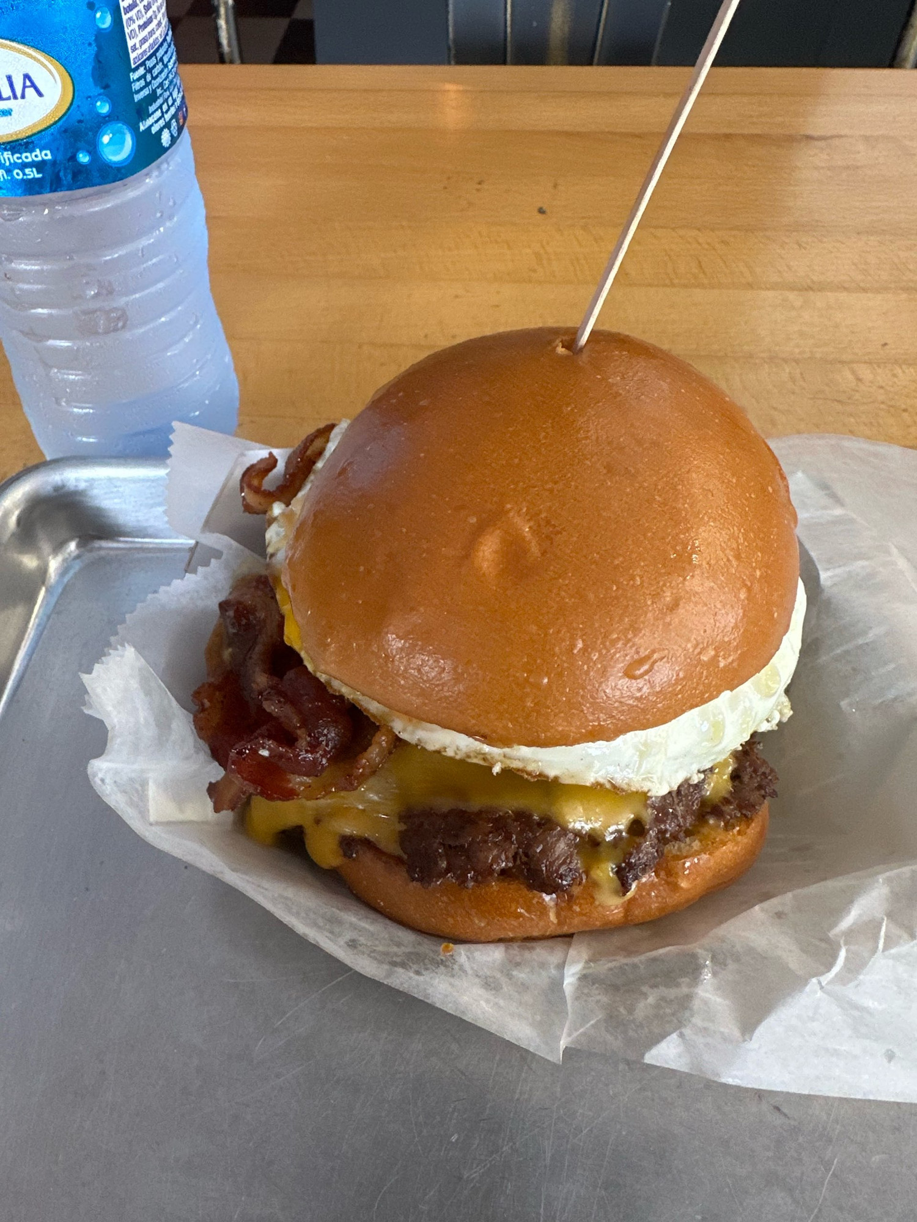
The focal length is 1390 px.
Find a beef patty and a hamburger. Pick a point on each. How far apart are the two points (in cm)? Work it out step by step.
Beef patty: at (561, 845), depth: about 30.6 cm
Hamburger: at (512, 640), depth: about 27.7 cm
Gap in the image plane: about 4.7 cm
Depth gap = 30.6 - 27.7 = 2.9 cm
Total distance = sqrt(gap in the image plane^2 + depth gap^2) = sqrt(4.7^2 + 2.9^2) = 5.5 cm
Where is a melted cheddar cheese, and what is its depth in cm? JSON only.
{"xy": [468, 793], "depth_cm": 31.5}
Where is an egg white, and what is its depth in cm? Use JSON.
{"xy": [600, 757], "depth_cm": 29.8}
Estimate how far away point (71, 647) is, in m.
0.396
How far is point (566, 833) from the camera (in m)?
0.308
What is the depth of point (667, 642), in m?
0.277
